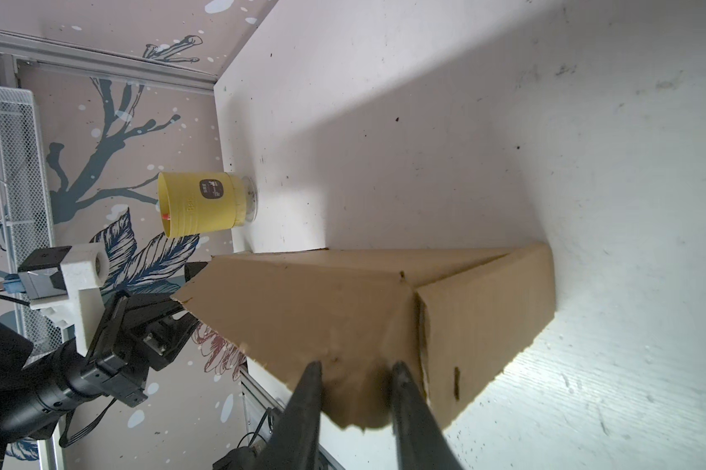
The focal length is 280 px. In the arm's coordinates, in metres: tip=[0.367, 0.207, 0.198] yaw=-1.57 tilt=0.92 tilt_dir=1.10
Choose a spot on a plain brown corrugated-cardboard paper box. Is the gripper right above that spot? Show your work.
Plain brown corrugated-cardboard paper box: pixel (448, 310)
Going straight down, the gripper lands at: (354, 376)
Error right in the picture: about 0.010 m
Error up in the picture: about 0.013 m
Picture right, in the arm's axes = (cos(yaw), sin(yaw)) = (cos(-1.57), sin(-1.57)) = (0.001, -1.000)
Picture up, in the arm's axes = (-sin(yaw), cos(yaw)) = (1.000, 0.001)
Move = error right * picture right + error up * picture up = 0.010 * (0.001, -1.000) + 0.013 * (1.000, 0.001) = (0.013, -0.010) m
New position = tip + move = (0.367, 0.207) + (0.013, -0.010) = (0.380, 0.197) m
Distance to move = sqrt(0.013^2 + (-0.010)^2) = 0.016 m
Lined up (within 0.02 m)? 0.016 < 0.02, so yes
